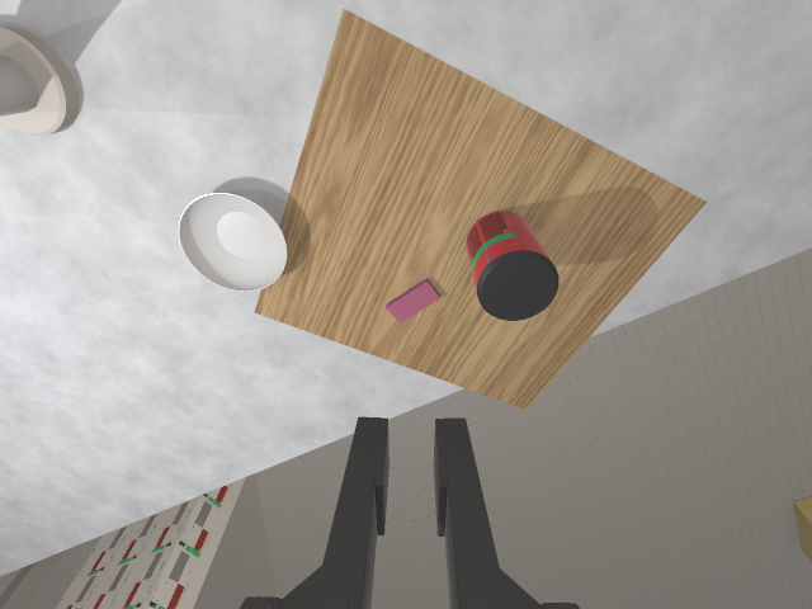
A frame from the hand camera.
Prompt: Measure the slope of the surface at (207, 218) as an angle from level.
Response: 31°

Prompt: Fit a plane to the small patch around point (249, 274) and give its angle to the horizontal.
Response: 37°

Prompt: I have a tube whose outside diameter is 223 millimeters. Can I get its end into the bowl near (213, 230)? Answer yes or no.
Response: no

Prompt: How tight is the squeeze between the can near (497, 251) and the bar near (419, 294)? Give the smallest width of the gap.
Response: 55 millimeters

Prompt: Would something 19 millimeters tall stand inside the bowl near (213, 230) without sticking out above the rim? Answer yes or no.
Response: yes

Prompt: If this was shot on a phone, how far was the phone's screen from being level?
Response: 32°

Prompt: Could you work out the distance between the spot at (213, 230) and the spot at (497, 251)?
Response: 316 millimeters

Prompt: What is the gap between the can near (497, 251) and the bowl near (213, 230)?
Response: 197 millimeters

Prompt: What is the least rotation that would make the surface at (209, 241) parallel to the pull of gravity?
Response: 60°

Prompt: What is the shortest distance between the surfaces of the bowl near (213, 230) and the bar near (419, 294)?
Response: 129 millimeters

